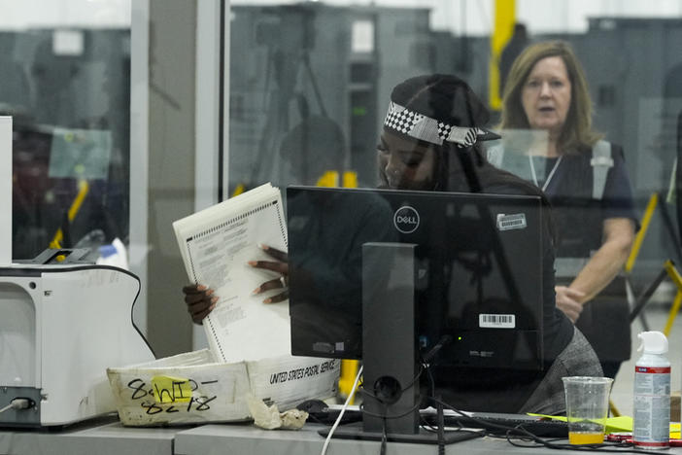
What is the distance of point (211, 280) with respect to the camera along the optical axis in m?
4.62

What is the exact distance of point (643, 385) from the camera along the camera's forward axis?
3.72 metres

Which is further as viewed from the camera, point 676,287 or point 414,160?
point 676,287

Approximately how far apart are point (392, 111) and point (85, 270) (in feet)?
3.61

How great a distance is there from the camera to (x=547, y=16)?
7387 millimetres

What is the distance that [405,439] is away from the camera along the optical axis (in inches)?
153

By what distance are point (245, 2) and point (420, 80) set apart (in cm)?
194

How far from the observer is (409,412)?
3918 mm

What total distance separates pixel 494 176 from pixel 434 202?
111 cm

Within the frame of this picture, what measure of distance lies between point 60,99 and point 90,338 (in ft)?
11.0

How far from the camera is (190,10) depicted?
21.3ft

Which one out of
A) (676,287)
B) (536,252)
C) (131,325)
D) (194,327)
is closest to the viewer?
(536,252)

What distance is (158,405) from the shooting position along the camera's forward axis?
428 cm

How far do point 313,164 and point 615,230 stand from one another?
3.57ft

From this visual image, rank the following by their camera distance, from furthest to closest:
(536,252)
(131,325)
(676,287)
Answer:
(676,287)
(131,325)
(536,252)

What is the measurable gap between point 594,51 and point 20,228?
2093 millimetres

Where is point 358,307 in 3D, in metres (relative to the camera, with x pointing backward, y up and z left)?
(-4.02, -0.15, -0.03)

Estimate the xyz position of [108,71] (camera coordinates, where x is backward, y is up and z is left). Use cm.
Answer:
(-730, 54, 80)

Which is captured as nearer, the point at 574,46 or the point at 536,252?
the point at 536,252

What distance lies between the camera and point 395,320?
12.8 ft

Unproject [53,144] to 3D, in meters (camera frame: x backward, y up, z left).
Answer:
(-7.67, 0.30, 1.04)

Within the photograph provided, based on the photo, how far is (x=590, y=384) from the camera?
3785mm
